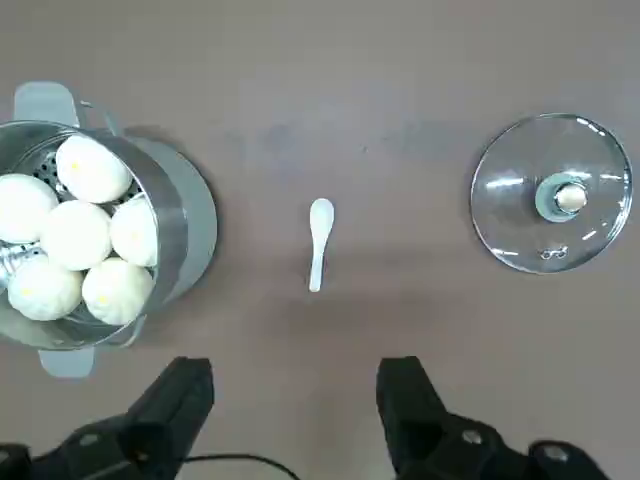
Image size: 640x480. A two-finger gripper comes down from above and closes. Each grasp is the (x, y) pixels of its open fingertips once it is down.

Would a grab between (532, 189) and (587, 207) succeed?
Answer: Yes

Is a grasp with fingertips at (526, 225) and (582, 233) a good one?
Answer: No

